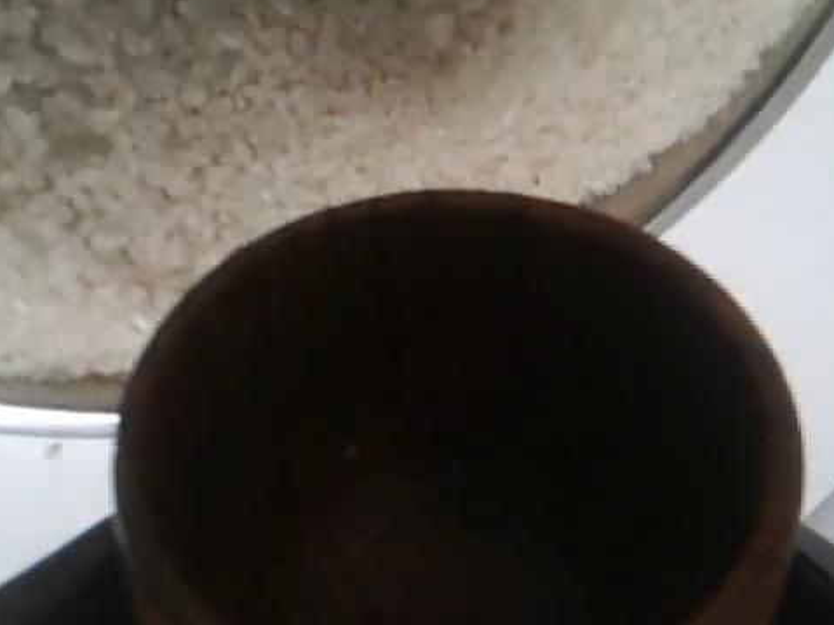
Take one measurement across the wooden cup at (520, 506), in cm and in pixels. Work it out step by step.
Physical size ≈ 6.6 cm
Edge pixels: (119, 506), (798, 506)
Size in pixels = 798 − 119 = 679 px
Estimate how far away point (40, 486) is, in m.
0.220
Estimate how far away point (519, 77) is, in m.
0.155
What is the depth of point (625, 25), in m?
0.153
